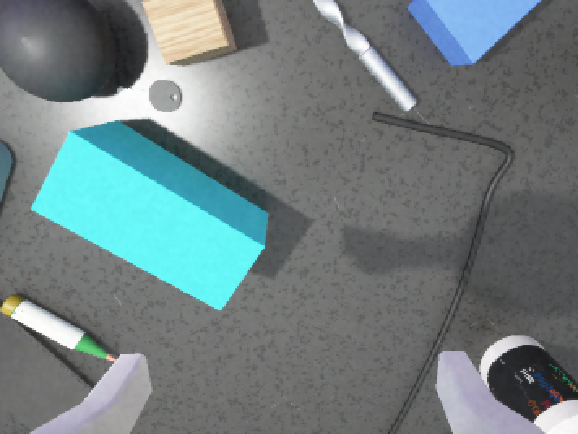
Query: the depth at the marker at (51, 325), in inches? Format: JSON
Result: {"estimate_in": 14.2}
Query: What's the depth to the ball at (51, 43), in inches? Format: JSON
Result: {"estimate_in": 9.9}
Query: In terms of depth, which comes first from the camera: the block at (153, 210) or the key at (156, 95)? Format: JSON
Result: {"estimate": "block"}
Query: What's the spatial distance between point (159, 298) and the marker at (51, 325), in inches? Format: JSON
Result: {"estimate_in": 3.4}
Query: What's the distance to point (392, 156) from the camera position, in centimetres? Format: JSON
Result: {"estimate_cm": 33.6}
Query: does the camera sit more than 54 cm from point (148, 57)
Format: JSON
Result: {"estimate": false}
